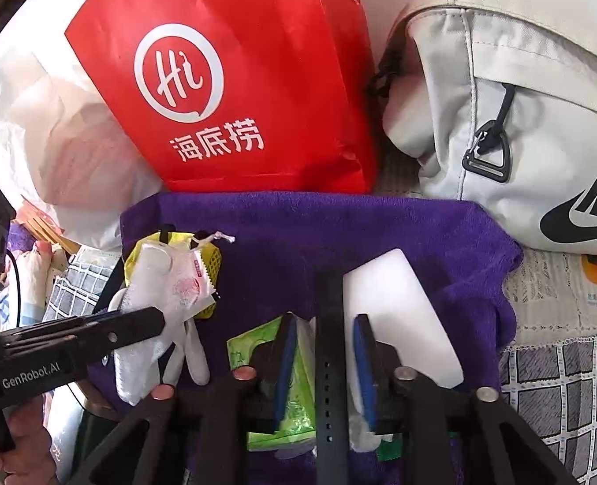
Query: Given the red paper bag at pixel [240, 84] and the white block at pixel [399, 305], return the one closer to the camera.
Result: the white block
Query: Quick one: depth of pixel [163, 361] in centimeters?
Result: around 16.9 centimeters
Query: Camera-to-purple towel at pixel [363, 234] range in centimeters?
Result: around 19.5 centimeters
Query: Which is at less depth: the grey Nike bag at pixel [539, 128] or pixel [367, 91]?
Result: the grey Nike bag at pixel [539, 128]
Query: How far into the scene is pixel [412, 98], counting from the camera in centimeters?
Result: around 16.1 centimeters
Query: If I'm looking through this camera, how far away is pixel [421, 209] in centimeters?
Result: around 17.2 centimeters
